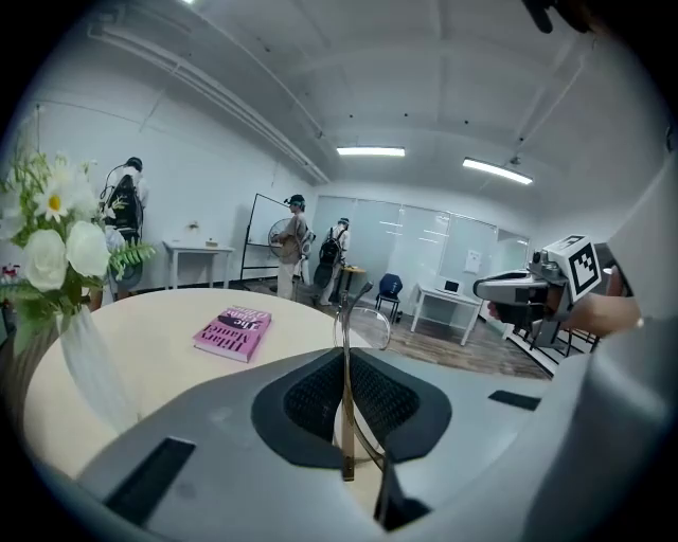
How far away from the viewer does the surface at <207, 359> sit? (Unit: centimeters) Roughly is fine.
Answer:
29 centimeters
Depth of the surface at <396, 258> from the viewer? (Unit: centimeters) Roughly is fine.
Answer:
338 centimeters
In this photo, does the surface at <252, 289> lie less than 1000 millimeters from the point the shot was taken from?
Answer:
no
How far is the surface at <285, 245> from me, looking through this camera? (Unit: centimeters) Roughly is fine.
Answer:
209 centimeters
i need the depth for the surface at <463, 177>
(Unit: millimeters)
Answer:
2785 millimeters
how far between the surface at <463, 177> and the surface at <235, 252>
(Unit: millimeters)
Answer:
4979 millimeters
